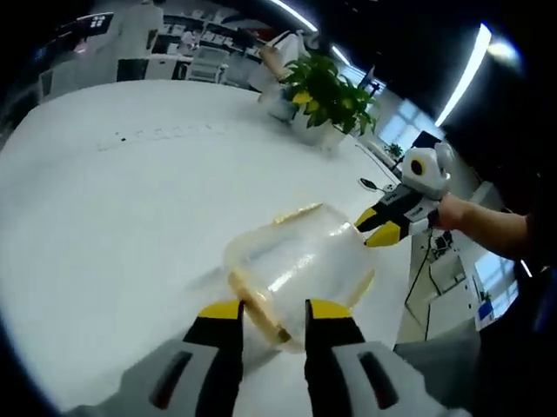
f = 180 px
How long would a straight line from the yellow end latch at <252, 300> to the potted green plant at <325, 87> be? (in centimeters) It comes to 60.0 cm.
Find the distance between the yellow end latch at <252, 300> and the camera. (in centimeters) It's about 11.3 cm away.
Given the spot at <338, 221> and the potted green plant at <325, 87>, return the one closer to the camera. The spot at <338, 221> is closest.
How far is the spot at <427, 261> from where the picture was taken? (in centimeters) Roughly 293.3 cm from the viewpoint.
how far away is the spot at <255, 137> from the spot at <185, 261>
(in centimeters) Just about 38.3 cm.
